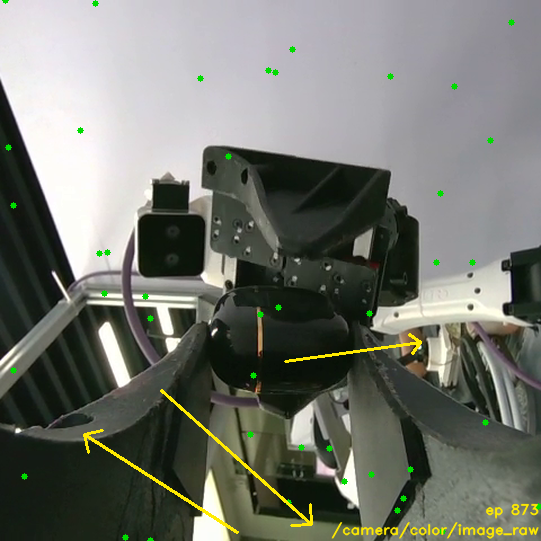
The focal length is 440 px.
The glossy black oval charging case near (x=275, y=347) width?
4.5 centimeters
